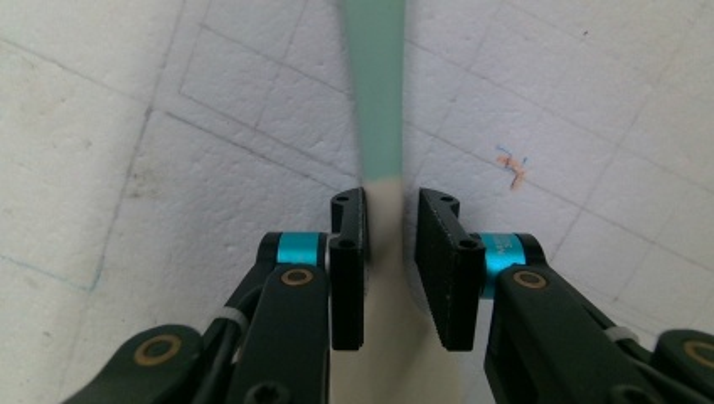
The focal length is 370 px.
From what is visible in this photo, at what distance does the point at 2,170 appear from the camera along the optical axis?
110 millimetres

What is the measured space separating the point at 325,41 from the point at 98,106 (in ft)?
0.23

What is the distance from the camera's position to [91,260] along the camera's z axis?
11.5cm

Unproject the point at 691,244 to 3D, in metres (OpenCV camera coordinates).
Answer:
(0.098, 0.013, 0.107)

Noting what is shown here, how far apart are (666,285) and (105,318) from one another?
17.7cm

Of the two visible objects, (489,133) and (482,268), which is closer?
(482,268)

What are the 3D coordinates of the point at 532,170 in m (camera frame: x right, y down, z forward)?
(0.050, -0.009, 0.104)

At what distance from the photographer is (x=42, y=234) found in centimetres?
11.4

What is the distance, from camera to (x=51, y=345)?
12.2 cm

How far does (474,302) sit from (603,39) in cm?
8.0

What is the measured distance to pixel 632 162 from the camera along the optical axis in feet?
0.34

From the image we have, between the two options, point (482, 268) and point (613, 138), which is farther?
point (613, 138)

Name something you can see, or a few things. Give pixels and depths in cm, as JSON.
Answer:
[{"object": "spatula", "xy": [376, 86], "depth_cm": 10.1}]

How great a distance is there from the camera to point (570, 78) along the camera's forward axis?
99 mm

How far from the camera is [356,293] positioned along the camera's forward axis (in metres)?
0.07

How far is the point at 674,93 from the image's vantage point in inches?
3.88

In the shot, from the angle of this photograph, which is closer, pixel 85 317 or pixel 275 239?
pixel 275 239

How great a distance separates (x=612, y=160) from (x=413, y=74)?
0.201 ft
